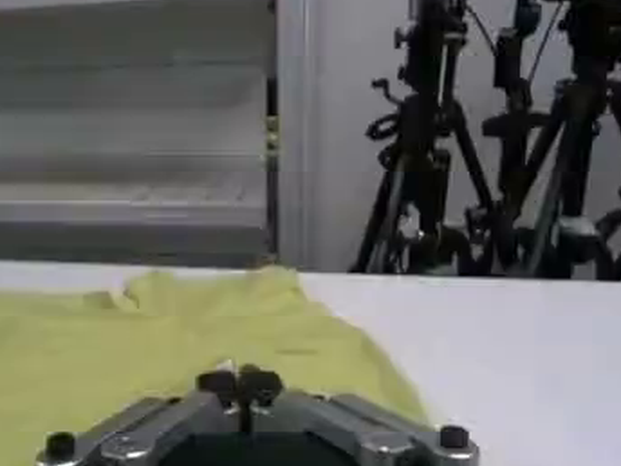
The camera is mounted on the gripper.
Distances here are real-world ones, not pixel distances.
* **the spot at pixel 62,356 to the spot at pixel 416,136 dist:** 29.1 inches
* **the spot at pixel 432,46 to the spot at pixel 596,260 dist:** 19.8 inches
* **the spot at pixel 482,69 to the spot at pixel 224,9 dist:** 22.6 inches
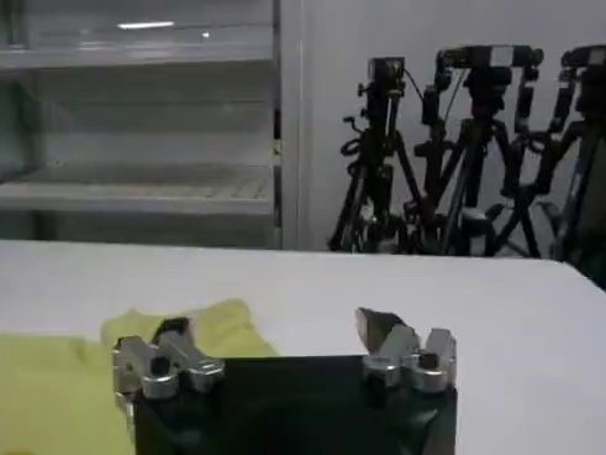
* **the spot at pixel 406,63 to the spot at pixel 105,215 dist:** 46.1 inches
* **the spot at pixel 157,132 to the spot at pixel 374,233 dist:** 31.7 inches
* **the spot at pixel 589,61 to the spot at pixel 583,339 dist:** 36.4 inches
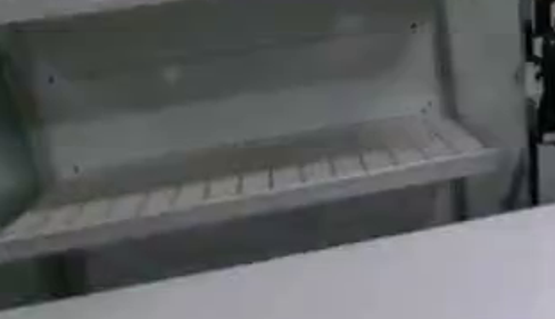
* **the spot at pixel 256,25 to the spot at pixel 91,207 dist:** 20.2 inches
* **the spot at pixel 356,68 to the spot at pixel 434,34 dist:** 7.7 inches
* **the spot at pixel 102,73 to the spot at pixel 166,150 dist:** 7.9 inches
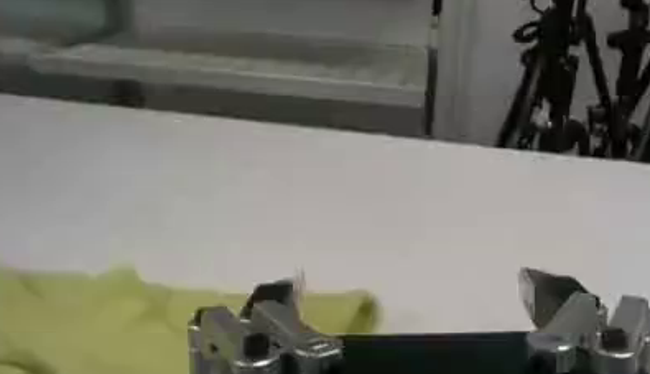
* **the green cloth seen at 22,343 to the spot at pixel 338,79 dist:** 33.1 inches
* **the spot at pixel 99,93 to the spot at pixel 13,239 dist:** 51.9 inches
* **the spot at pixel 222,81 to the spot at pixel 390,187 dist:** 28.8 inches
